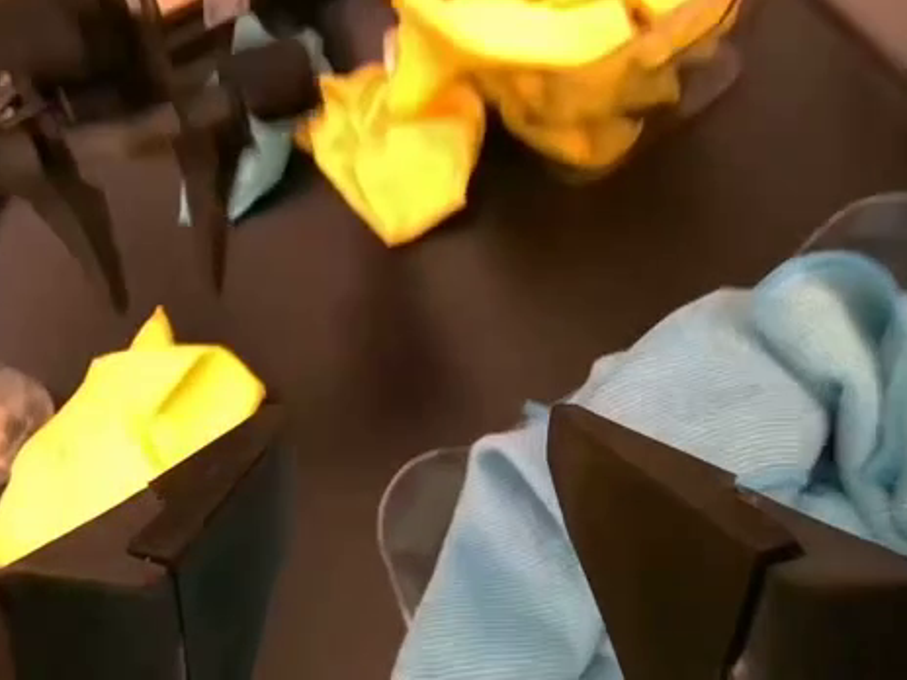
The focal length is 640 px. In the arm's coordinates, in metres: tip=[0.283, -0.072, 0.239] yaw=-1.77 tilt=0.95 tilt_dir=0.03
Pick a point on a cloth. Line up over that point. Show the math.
Cloth: at (804, 364)
Where the gripper would land: (519, 594)
Error right in the image ≈ 0.099 m
Error up in the image ≈ 0.053 m
Image right, in the arm's axes = (cos(yaw), sin(yaw)) = (cos(-1.77), sin(-1.77)) = (-0.198, -0.980)
Image up, in the arm's axes = (-sin(yaw), cos(yaw)) = (0.980, -0.198)
Move = error right · image right + error up · image up = 0.099 · (-0.198, -0.980) + 0.053 · (0.980, -0.198) = (0.032, -0.108) m
Target = tip + move = (0.283, -0.072) + (0.032, -0.108) = (0.315, -0.180) m
Distance to move = √(0.032² + (-0.108)²) = 0.113 m
Already lined up (within 0.02 m)? 0.113 ≥ 0.02, so no
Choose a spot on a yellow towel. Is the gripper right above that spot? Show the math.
Yellow towel: at (561, 45)
Where the gripper would land: (519, 594)
Error right in the image ≈ 0.061 m
Error up in the image ≈ 0.263 m
Image right, in the arm's axes = (cos(yaw), sin(yaw)) = (cos(-1.77), sin(-1.77)) = (-0.198, -0.980)
Image up, in the arm's axes = (-sin(yaw), cos(yaw)) = (0.980, -0.198)
Move = error right · image right + error up · image up = 0.061 · (-0.198, -0.980) + 0.263 · (0.980, -0.198) = (0.246, -0.112) m
Target = tip + move = (0.283, -0.072) + (0.246, -0.112) = (0.529, -0.184) m
Distance to move = √(0.246² + (-0.112)²) = 0.270 m
Lined up (within 0.02 m)? 0.270 ≥ 0.02, so no
